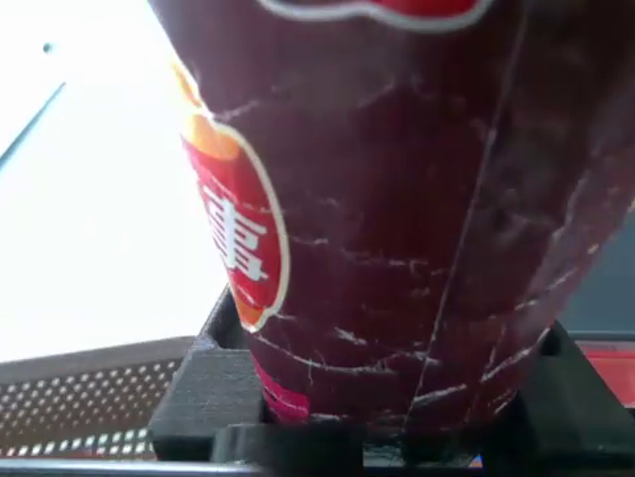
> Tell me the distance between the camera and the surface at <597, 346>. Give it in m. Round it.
0.24 m
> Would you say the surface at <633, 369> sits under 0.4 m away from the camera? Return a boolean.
true
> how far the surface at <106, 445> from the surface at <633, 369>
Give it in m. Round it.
0.39 m
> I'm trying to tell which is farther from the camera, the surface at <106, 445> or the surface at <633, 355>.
the surface at <106, 445>
